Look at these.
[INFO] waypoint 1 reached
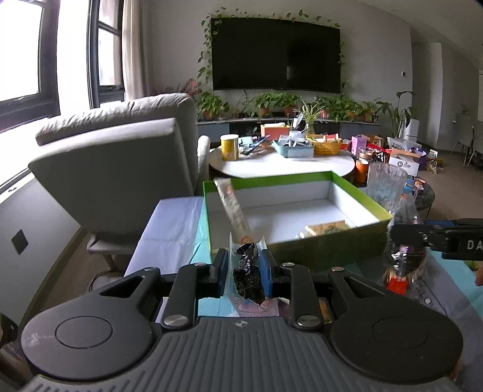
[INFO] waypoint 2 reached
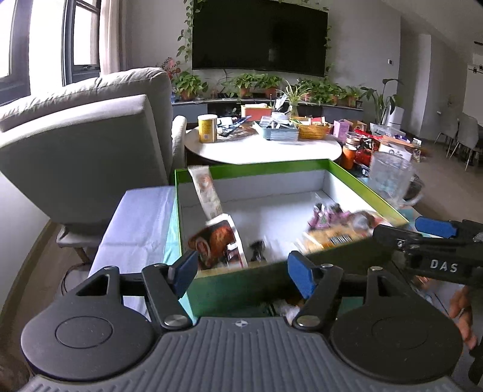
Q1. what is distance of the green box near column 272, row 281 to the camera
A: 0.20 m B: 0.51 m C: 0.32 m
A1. A

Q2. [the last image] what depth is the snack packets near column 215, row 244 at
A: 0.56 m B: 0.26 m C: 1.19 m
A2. B

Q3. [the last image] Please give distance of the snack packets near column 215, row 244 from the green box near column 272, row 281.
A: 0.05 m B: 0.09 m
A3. B

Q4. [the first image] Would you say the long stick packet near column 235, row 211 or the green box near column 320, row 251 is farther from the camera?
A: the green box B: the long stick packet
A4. B

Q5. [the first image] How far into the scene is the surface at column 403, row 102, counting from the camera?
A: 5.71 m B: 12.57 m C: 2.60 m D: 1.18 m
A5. C

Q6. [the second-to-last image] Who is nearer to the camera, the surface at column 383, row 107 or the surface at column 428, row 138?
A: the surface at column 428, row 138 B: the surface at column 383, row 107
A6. B

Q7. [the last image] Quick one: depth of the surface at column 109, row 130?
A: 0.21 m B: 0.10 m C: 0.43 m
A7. C

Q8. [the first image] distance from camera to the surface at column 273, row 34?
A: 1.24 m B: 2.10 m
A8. B

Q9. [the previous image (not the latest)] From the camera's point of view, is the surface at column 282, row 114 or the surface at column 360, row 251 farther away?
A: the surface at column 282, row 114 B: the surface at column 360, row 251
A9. A

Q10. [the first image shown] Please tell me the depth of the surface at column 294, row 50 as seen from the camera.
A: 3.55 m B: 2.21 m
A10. B

